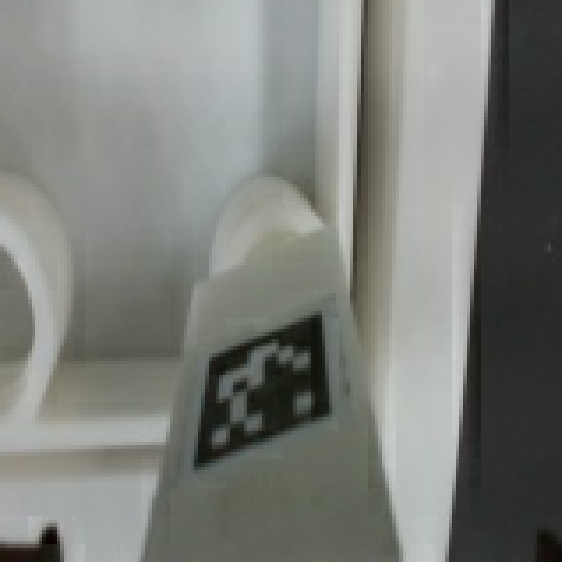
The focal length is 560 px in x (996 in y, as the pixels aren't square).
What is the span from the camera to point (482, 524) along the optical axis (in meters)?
0.18

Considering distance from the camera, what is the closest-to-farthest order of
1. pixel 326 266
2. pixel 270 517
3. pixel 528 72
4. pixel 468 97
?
pixel 270 517
pixel 326 266
pixel 468 97
pixel 528 72

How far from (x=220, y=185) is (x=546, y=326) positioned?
10.1cm

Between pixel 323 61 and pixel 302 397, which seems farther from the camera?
pixel 323 61

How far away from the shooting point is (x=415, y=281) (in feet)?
0.43

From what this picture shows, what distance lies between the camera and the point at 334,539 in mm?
62

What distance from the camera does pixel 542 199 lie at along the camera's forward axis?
16.6 cm

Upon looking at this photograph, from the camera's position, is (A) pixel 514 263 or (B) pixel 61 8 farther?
(A) pixel 514 263

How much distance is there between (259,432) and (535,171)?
121mm

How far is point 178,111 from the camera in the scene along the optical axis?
14.4 cm

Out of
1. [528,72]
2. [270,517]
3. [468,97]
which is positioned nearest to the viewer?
[270,517]

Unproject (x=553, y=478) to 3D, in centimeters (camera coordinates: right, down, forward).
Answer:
(8.6, 3.5, 18.1)

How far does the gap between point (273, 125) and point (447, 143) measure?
0.04 metres

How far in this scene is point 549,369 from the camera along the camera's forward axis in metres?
0.17

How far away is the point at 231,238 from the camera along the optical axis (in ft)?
0.46

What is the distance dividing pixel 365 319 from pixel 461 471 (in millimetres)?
58

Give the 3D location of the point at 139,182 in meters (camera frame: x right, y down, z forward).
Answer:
(-0.037, -0.015, 0.144)

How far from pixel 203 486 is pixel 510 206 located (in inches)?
4.88

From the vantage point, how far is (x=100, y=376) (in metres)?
0.14

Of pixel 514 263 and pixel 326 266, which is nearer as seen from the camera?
pixel 326 266

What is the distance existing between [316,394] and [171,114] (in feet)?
0.26

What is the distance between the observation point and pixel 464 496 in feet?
0.58

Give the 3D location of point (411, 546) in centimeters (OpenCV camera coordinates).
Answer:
(3.2, 3.7, 14.0)
